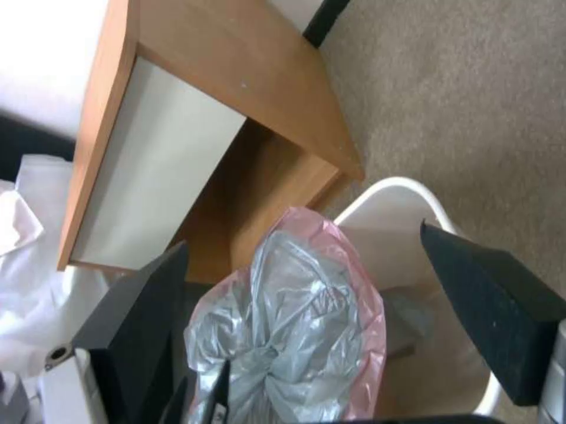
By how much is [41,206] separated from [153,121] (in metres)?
0.424

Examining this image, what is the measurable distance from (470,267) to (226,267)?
2.291 feet

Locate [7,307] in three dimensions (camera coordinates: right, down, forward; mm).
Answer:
(-494, 128, 501)

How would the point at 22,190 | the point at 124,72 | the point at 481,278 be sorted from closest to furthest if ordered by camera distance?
the point at 481,278, the point at 124,72, the point at 22,190

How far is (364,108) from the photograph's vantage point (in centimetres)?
62.1

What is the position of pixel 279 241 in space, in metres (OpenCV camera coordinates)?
(-0.006, 0.020, 0.262)

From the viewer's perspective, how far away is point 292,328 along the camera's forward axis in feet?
0.792

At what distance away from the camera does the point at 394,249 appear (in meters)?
0.357

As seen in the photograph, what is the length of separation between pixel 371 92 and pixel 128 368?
623 mm

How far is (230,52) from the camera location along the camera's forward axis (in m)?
0.433

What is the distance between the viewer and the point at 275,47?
573 millimetres

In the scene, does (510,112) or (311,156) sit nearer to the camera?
(510,112)

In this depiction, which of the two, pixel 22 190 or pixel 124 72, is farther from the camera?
pixel 22 190

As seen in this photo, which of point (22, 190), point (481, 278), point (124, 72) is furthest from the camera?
point (22, 190)

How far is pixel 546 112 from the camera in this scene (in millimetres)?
394

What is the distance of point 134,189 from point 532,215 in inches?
22.47

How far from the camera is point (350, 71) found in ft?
2.163

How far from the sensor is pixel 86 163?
38.4 centimetres

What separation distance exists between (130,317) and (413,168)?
532mm

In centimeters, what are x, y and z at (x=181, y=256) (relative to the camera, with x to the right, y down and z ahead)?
(-4.3, 1.4, 11.8)

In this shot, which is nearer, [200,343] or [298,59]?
[200,343]

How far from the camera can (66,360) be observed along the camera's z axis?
0.220 feet

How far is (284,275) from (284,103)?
0.953ft
